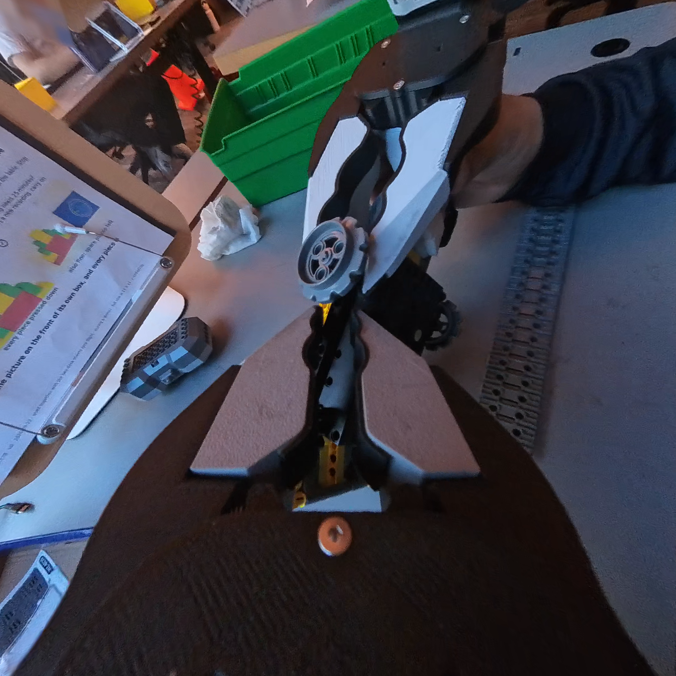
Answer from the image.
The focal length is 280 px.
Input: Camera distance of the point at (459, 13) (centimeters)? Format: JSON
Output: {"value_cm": 14.4}
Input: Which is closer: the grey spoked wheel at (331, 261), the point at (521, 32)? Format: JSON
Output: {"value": "grey spoked wheel at (331, 261)"}
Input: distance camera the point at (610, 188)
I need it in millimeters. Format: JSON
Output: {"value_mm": 251}
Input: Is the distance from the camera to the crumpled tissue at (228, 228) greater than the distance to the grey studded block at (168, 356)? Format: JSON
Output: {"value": true}
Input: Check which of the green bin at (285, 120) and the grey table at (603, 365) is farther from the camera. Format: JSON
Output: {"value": "green bin"}
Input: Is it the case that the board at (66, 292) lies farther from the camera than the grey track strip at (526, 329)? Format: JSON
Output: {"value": true}
